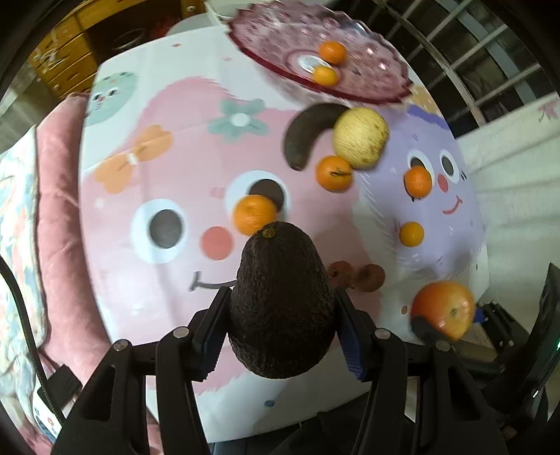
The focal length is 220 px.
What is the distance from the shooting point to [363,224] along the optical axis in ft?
0.798

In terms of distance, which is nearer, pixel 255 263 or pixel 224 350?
pixel 255 263

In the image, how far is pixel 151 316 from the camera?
19.1 cm

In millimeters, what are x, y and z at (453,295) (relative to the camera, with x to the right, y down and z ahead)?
(157, 52, 142)

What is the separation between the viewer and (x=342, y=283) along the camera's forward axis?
0.208 meters

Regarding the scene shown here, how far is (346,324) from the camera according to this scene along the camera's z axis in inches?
3.25

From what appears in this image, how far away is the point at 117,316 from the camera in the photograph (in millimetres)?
182

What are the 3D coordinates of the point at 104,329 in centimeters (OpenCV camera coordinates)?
(-20.6, 10.9, 17.6)

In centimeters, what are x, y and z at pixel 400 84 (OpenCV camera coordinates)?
(17.4, -22.0, 21.5)

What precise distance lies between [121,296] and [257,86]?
1.007ft

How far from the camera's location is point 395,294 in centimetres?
24.5

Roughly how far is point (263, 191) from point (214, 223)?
0.061 metres

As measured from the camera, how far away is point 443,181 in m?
0.285

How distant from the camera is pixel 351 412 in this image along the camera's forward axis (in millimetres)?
215

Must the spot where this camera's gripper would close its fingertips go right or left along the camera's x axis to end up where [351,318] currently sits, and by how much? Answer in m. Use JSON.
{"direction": "right", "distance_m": 0.030}

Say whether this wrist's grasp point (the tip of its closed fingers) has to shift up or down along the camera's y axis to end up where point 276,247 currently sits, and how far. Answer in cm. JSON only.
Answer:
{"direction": "up", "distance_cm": 3.1}

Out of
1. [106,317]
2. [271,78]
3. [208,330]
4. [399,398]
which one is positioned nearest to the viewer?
[399,398]

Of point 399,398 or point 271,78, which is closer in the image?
point 399,398

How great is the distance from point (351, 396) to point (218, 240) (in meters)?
0.264

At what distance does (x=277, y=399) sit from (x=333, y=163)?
27.6cm

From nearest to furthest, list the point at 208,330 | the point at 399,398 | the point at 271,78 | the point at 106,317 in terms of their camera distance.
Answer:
the point at 399,398 < the point at 208,330 < the point at 106,317 < the point at 271,78

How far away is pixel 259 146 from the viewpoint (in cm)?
22.9

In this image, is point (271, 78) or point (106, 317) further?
point (271, 78)

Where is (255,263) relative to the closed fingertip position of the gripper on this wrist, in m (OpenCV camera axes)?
(-0.010, -0.024, -0.042)

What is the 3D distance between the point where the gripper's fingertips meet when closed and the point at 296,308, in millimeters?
48

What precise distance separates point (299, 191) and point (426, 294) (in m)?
0.168

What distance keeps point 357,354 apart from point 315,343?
0.89 inches
